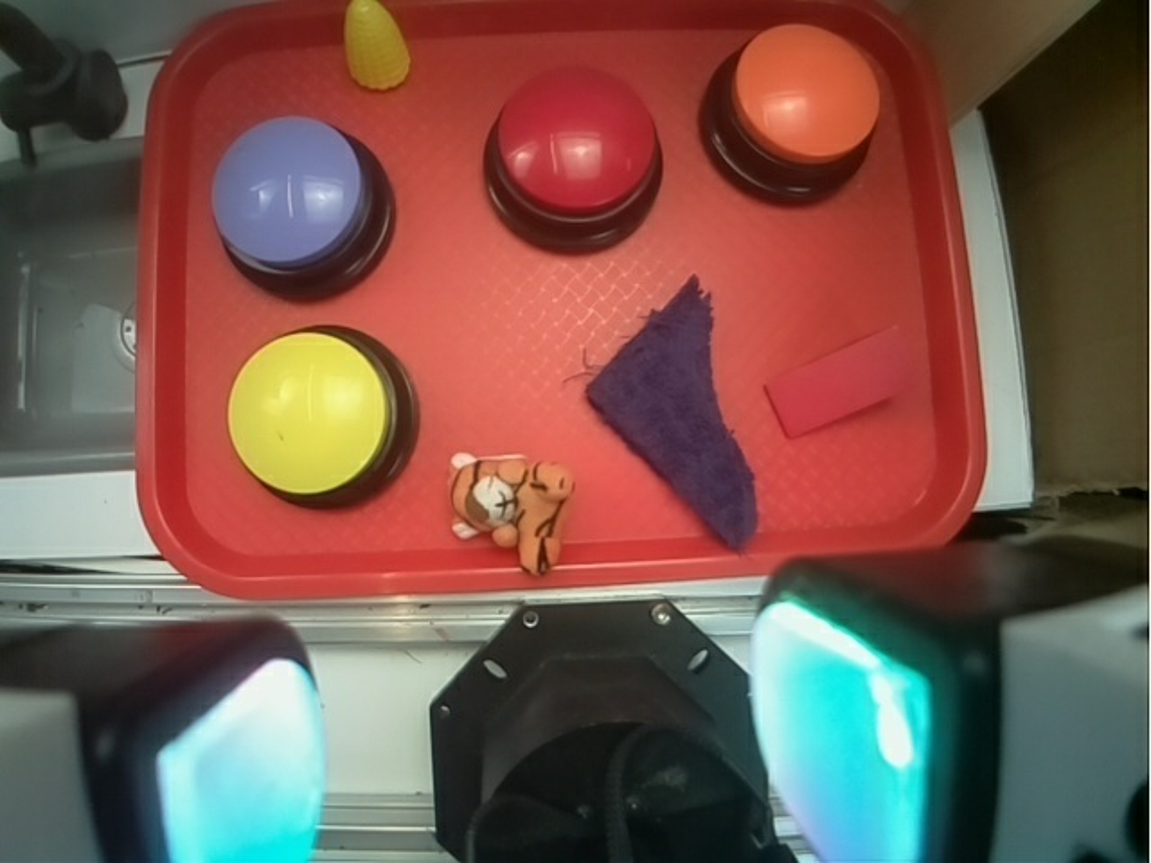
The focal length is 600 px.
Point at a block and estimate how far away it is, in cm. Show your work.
Position in the image: (838, 380)
Endpoints: (832, 352), (859, 413)
Span in pixels = √((859 − 832)² + (413 − 352)²) = 67 px
Actual span ≈ 3.2 cm
Depth = focal length × actual span / span in pixels = 600 × 3.2 / 67 = 28.7 cm
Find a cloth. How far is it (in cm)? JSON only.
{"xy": [678, 410], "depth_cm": 27.1}
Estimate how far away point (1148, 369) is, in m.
0.243
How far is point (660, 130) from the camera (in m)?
0.296
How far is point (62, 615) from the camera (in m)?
0.277
